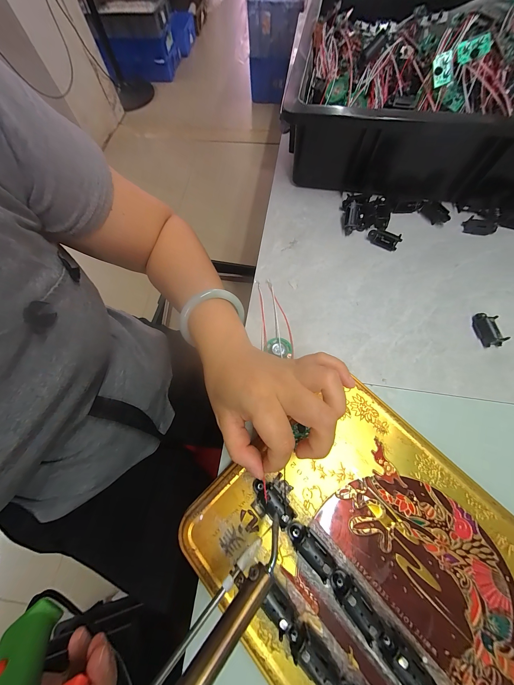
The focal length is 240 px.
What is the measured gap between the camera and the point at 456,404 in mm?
223

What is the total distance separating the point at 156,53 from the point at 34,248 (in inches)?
106.20

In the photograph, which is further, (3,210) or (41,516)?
(41,516)

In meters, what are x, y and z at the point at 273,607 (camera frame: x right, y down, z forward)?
(0.011, 0.169, 0.153)

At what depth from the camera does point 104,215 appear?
8.22 inches

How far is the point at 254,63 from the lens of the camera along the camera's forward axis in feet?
5.598

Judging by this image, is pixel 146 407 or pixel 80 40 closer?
pixel 146 407

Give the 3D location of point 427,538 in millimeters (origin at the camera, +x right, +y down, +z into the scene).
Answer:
(123, 140, 173)

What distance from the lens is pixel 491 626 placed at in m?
0.155

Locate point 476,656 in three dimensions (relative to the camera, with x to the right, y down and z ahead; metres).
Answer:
(0.137, 0.196, 0.150)

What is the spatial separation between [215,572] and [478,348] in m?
0.302

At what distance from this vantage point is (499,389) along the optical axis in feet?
0.741

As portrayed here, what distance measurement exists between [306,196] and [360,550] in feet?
1.255

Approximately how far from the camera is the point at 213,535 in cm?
17.8

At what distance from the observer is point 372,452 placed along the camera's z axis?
196 mm

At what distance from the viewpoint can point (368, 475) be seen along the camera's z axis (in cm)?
19.0

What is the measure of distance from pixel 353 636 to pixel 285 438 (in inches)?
5.40

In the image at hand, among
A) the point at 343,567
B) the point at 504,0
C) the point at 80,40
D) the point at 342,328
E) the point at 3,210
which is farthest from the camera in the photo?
the point at 80,40

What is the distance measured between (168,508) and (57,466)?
188mm

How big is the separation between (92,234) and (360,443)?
29.2 cm

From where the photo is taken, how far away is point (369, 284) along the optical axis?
273 mm

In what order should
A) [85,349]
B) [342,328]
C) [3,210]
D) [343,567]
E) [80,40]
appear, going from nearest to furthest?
[3,210] → [343,567] → [85,349] → [342,328] → [80,40]

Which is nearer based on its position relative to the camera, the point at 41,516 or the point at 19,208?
the point at 19,208
